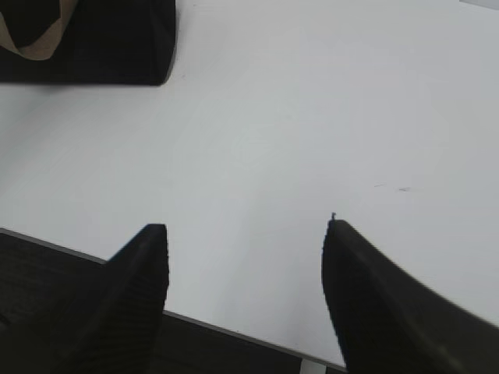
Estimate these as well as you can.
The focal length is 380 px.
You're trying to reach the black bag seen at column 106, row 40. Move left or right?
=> Hmm, left.
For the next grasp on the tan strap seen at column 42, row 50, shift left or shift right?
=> Left!
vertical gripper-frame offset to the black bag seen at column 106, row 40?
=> Move 1.3 in up.
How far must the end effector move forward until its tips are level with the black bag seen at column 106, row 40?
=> 12.9 in more.
